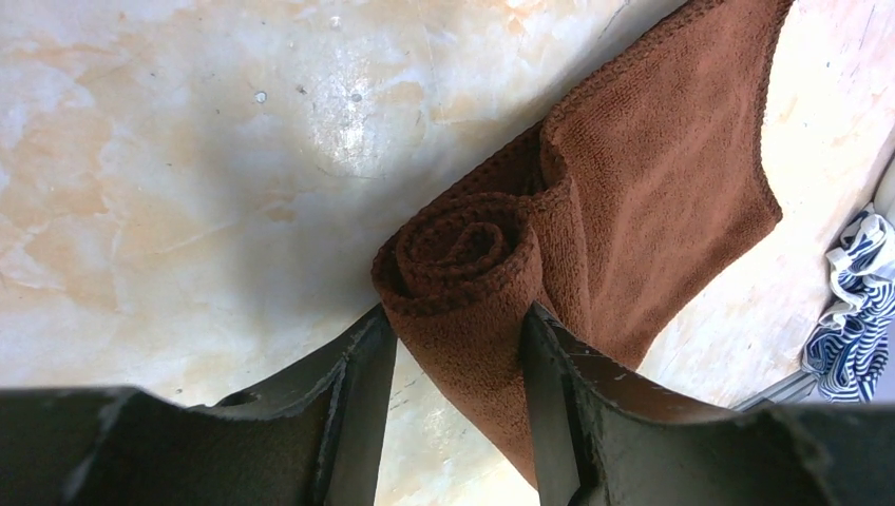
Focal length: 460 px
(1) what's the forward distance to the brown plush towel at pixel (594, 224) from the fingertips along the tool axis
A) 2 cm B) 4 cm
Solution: B
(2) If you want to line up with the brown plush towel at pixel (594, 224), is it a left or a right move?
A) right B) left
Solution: A
